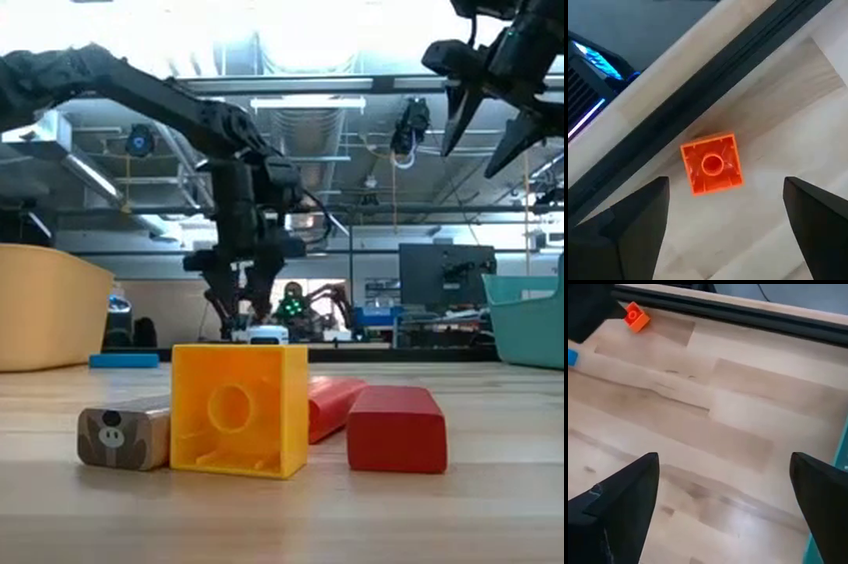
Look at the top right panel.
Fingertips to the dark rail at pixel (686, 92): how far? 2.5 inches.
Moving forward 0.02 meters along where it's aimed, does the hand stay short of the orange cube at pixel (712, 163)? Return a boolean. True
